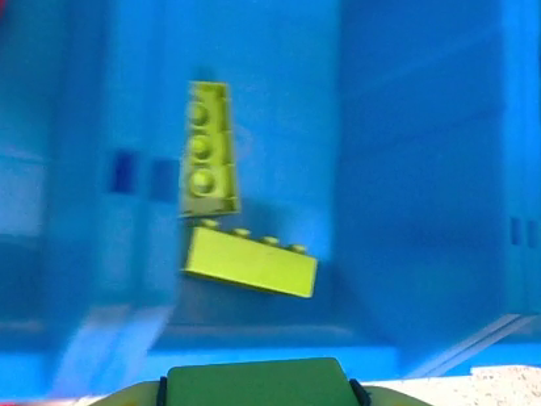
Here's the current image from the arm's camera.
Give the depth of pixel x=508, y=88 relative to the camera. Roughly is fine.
It's about 20 centimetres away.
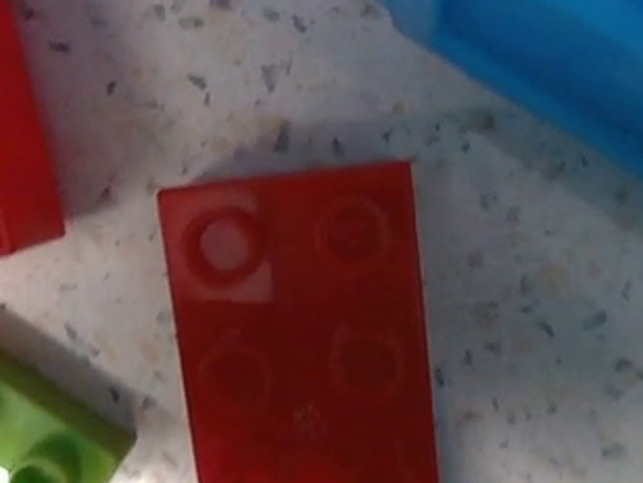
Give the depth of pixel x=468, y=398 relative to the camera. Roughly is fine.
It's about 12 centimetres away.
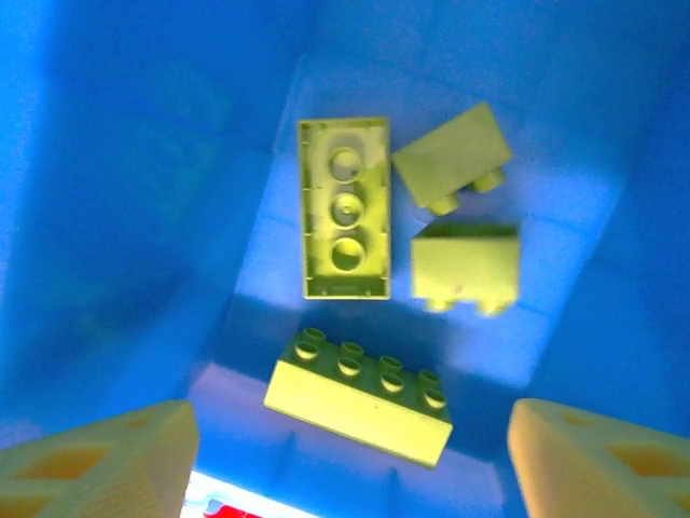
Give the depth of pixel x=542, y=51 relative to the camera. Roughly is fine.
It's about 15 centimetres away.
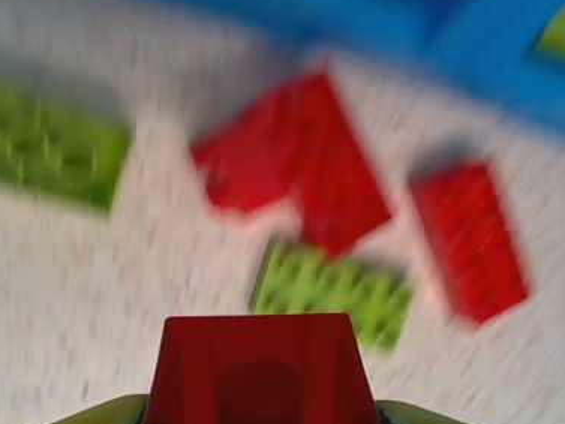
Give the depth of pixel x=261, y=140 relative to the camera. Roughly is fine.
It's about 20 centimetres away.
